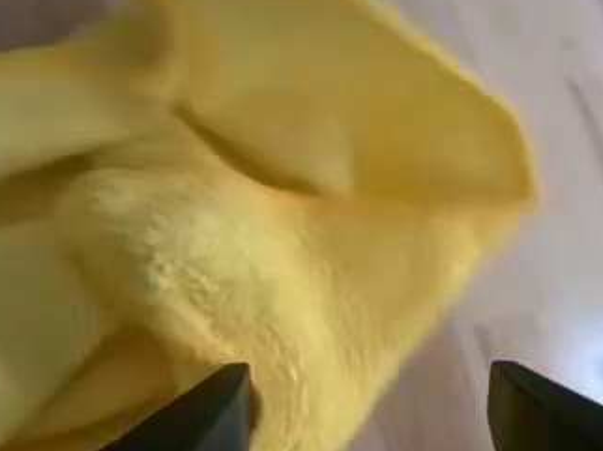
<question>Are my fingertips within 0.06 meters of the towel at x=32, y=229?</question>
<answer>No.</answer>
